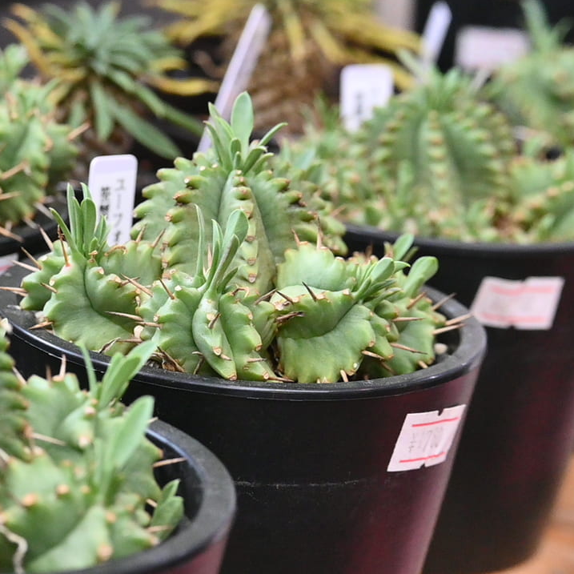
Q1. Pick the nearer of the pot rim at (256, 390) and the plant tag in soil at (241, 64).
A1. The pot rim is closer.

